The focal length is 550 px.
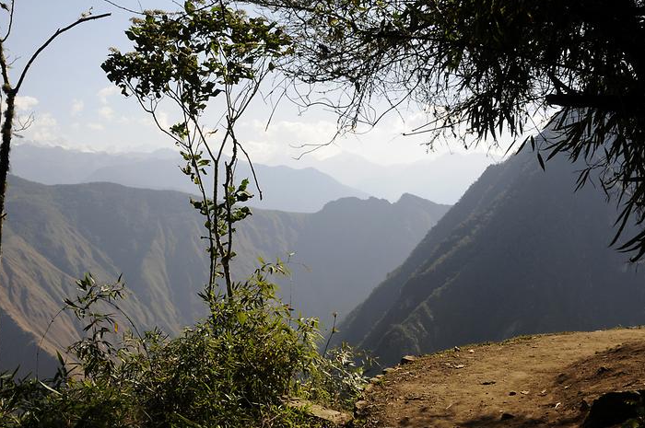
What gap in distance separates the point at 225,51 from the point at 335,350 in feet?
13.4

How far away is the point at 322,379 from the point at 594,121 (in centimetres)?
400

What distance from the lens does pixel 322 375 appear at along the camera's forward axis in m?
6.40

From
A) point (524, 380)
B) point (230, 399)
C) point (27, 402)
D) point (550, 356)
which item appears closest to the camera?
point (27, 402)

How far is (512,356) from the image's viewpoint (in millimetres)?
8884

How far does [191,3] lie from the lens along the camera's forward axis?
6.45 metres

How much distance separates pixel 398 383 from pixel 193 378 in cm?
365

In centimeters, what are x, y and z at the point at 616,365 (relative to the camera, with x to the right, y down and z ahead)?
(347, 179, 637)

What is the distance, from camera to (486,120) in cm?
491

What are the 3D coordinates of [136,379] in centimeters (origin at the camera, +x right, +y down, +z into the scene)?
(-163, 146, 481)

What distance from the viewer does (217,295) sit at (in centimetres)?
583

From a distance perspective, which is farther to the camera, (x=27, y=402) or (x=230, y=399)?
(x=230, y=399)

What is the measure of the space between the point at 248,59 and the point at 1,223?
11.7ft

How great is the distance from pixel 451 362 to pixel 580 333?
3825mm

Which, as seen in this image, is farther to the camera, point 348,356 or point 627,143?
point 348,356

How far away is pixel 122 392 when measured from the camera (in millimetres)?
4455

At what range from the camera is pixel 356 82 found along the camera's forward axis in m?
5.73

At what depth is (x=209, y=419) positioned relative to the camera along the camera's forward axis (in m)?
4.49

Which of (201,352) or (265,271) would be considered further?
(265,271)

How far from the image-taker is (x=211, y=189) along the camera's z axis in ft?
26.9

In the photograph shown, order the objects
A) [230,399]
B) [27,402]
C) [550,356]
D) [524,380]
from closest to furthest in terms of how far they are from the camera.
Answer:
[27,402] → [230,399] → [524,380] → [550,356]

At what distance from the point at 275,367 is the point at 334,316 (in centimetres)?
99

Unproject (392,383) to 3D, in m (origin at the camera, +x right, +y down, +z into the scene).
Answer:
(0.96, 2.35, 7.52)
